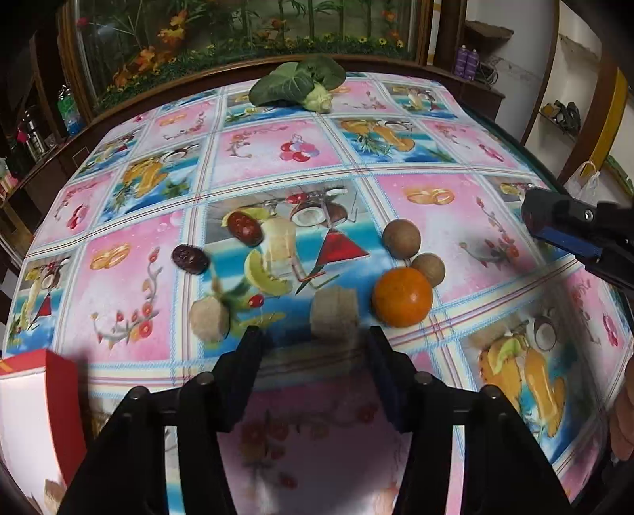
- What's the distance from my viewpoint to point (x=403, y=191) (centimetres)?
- Approximately 19.3 cm.
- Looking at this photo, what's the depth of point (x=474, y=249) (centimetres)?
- It's roughly 16.0 cm from the lens.
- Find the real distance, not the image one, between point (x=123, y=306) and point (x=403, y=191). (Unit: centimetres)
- Straight line: 24.0 cm.
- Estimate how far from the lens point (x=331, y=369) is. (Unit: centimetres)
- Depth: 11.7 cm.
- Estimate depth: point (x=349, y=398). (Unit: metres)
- Point (x=349, y=398) sits about 0.108 m away.
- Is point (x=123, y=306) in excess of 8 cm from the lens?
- Yep
